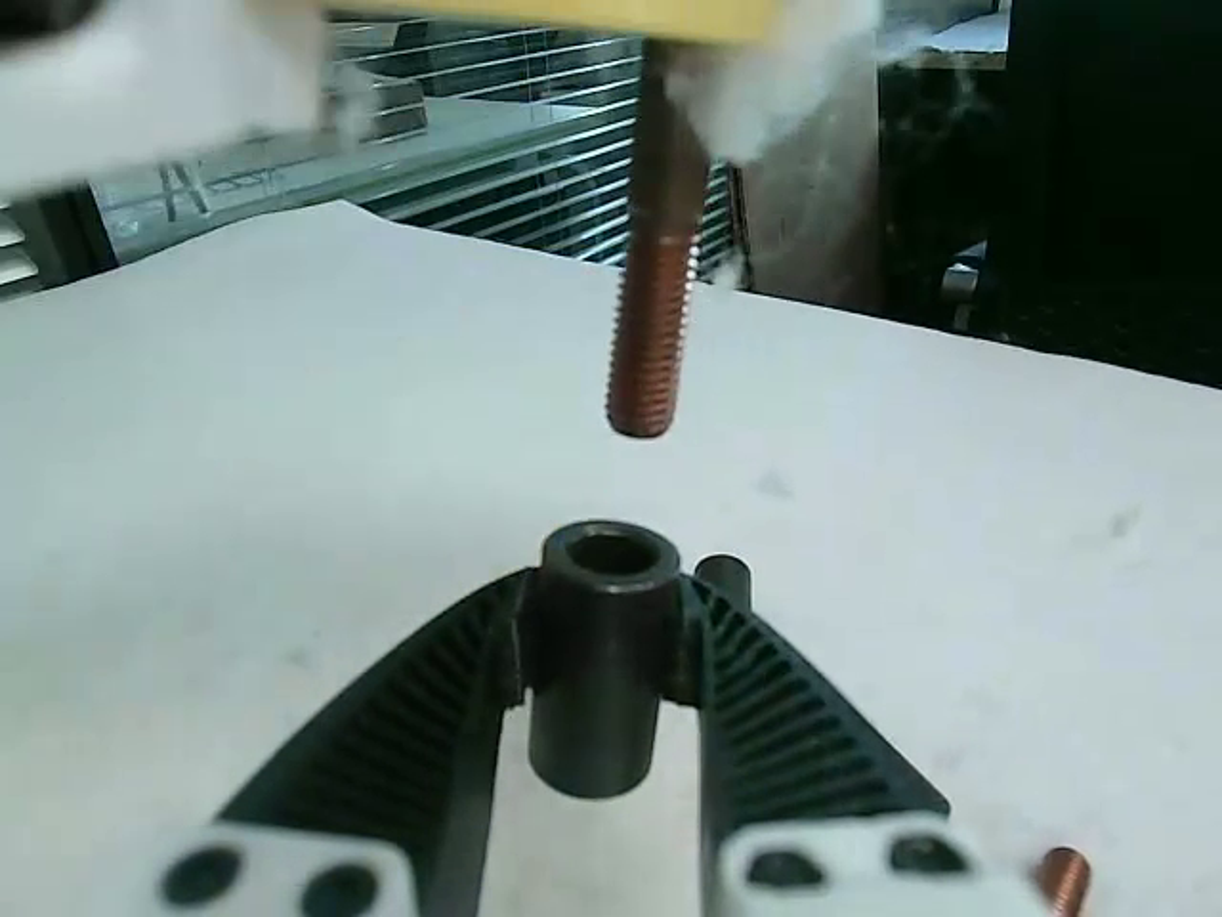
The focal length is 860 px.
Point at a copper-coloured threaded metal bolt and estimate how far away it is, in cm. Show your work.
Position in the image: (669, 180)
Edge pixels: (642, 435), (675, 110)
Size in pixels = √((675 − 642)² + (435 − 110)²) = 327 px
Physical size ≈ 4.3 cm
Depth = focal length × physical size ÷ size in pixels = 860 × 4.3 ÷ 327 = 11.3 cm
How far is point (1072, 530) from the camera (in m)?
0.31
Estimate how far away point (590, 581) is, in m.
0.12
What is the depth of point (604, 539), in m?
0.13
